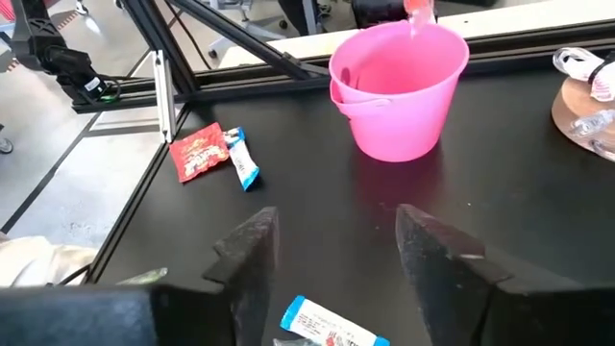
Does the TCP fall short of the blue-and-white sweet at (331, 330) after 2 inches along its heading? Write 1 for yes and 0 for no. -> 1
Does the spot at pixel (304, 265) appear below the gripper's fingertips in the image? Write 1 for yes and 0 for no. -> 1
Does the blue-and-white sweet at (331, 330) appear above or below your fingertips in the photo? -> below
